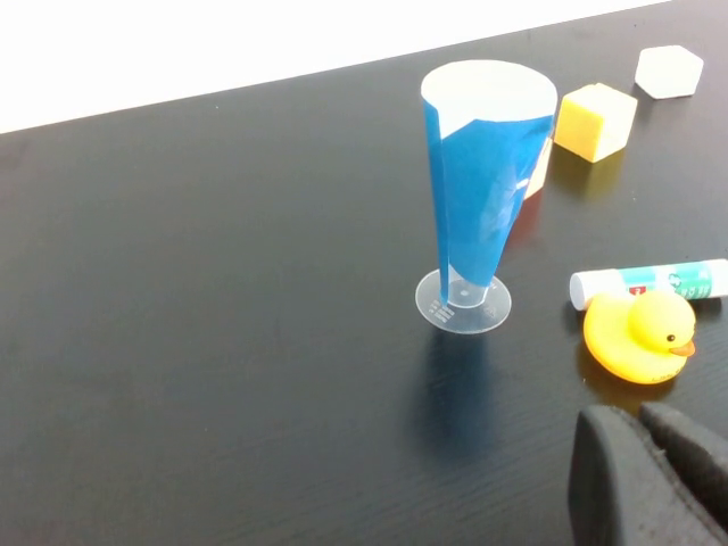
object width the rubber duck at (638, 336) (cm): 5
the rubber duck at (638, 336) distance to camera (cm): 32
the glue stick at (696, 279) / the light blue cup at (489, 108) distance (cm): 16
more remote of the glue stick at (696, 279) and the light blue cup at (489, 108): glue stick
